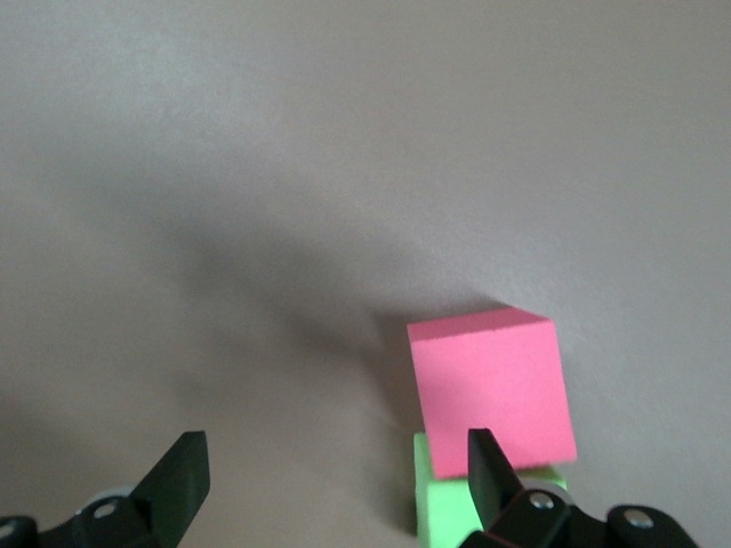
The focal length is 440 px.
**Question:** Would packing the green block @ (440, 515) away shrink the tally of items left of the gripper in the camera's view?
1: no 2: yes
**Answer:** 1

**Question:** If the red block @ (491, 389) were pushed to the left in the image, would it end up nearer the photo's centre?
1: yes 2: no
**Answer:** 1

